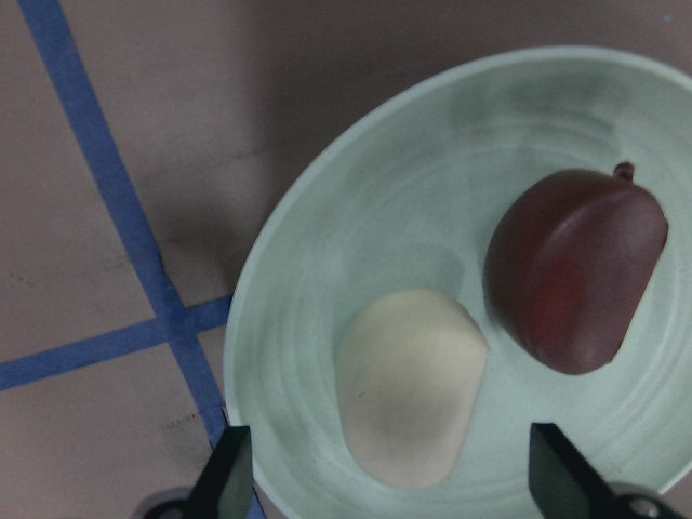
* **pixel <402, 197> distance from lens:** 16.5 cm
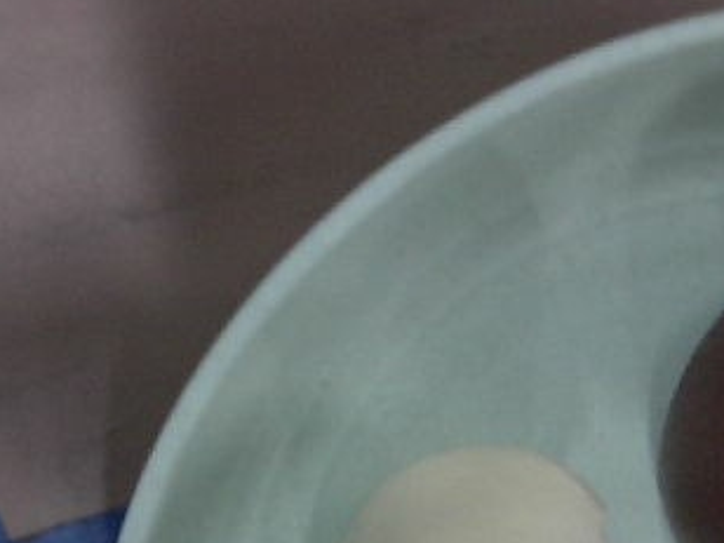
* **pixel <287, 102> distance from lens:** 15.6 cm
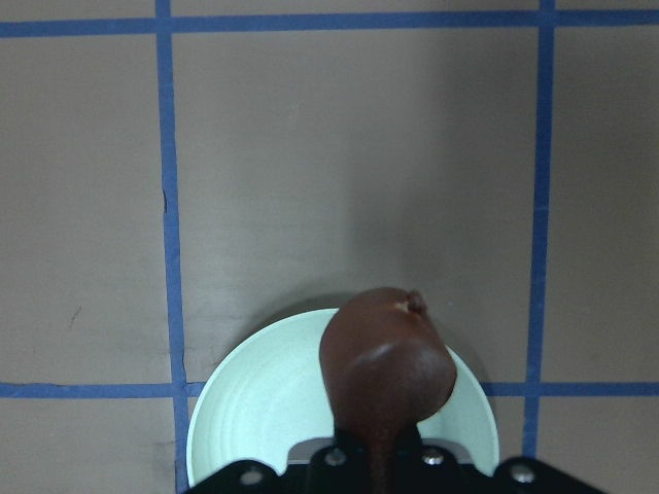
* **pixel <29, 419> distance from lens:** 33.4 cm
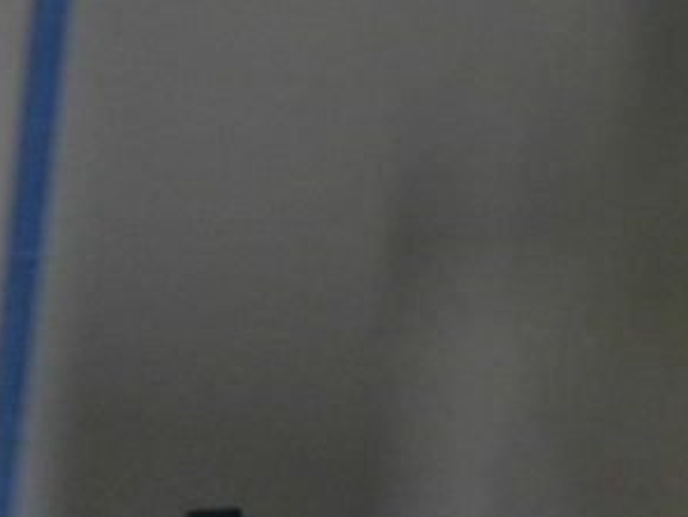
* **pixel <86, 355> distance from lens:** 30.8 cm
